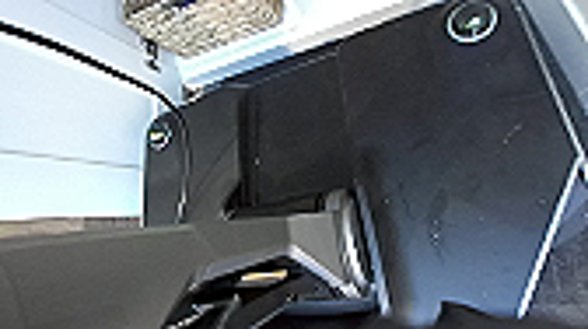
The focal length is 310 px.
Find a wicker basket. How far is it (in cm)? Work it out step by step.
Position in the image: (194, 26)
Edges: (134, 28), (264, 28)
Size in pixels = 264 - 134 = 130 px
Actual size ≈ 29.1 cm
Depth = focal length · actual size / size in pixels = 310 · 29.1 / 130 = 69.4 cm
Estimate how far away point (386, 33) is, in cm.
44.0
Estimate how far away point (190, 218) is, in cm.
52.3
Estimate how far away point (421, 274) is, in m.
0.354
